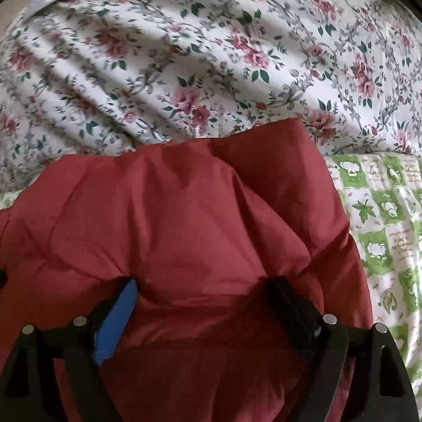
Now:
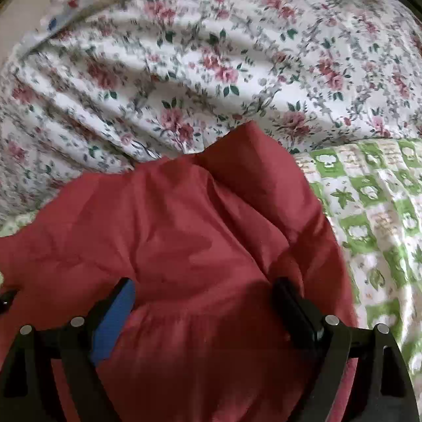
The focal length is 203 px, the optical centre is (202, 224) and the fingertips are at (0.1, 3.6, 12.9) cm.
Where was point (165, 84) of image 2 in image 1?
[185, 57]
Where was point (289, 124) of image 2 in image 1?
[316, 123]
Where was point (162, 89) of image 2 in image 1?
[180, 63]
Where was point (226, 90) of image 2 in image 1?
[255, 75]
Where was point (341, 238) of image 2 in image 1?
[360, 255]
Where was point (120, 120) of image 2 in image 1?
[126, 94]
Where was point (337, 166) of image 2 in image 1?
[360, 176]
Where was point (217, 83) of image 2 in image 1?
[245, 65]
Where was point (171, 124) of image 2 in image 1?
[185, 105]
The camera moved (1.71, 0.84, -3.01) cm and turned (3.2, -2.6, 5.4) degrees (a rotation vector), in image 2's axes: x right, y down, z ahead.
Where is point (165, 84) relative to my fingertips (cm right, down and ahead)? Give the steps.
Match in image 1: (185, 57)
Lens distortion: too large to triangulate
Estimated depth ≈ 18.0 cm
Right of the camera ≈ -4.1 cm
Down from the camera ≈ -15.3 cm
From the fingertips = (right, down, depth) - fingertips = (-4.1, -15.3, 18.0) - (0.1, 3.6, 12.9) = (-4.2, -18.9, 5.1) cm
If I closed now, would that point be between the fingertips? no
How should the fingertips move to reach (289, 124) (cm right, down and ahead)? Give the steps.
Match in image 1: (316, 123)
Lens distortion: too large to triangulate
Estimated depth ≈ 20.7 cm
Right of the camera ≈ 10.5 cm
Down from the camera ≈ -12.1 cm
From the fingertips = (right, down, depth) - fingertips = (10.5, -12.1, 20.7) - (0.1, 3.6, 12.9) = (10.4, -15.7, 7.8) cm
If I closed now, would that point be between the fingertips? no
